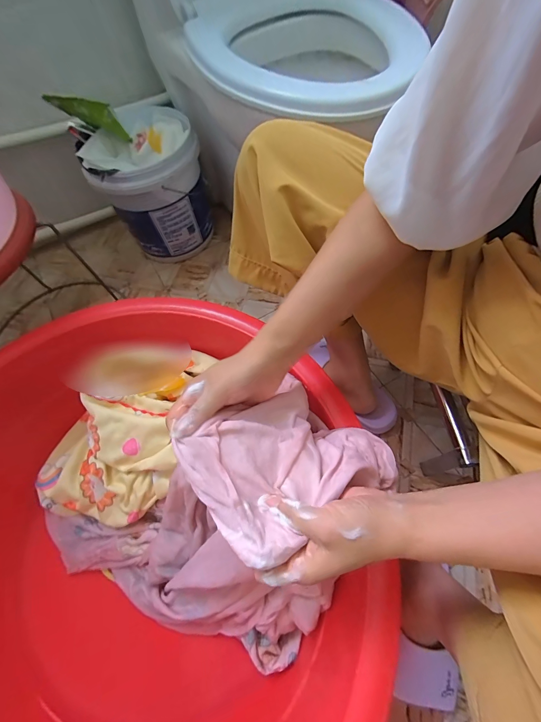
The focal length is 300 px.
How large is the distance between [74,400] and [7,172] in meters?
0.61

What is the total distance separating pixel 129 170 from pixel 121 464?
1.855 ft

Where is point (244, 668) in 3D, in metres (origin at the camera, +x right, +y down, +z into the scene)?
(-0.038, 0.447, 0.433)

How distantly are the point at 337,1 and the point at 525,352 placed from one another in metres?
0.74

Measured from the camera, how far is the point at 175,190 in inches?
25.93

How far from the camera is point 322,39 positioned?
0.59m

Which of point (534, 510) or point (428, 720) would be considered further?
point (428, 720)

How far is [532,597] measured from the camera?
0.23 meters

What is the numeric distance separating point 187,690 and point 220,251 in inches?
35.08

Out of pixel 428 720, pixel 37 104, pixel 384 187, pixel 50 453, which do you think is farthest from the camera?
pixel 37 104

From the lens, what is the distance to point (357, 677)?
0.914 ft

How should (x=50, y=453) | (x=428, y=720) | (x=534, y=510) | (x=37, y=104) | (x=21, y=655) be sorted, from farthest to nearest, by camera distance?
(x=37, y=104) → (x=50, y=453) → (x=21, y=655) → (x=428, y=720) → (x=534, y=510)

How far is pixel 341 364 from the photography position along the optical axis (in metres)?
0.50

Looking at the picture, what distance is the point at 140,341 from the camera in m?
0.54

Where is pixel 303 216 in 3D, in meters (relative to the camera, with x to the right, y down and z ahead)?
(0.038, -0.164, 0.340)

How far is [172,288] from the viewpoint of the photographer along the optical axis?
797 millimetres

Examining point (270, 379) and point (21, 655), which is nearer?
point (270, 379)

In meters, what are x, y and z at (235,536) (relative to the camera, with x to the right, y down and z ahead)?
(-0.028, 0.140, 0.239)

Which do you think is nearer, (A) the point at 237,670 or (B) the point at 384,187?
(B) the point at 384,187

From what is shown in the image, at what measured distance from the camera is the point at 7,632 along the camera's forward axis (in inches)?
17.57

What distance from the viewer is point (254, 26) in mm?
551

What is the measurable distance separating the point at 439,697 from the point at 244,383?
0.48 m

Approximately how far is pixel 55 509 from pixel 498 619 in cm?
64.4
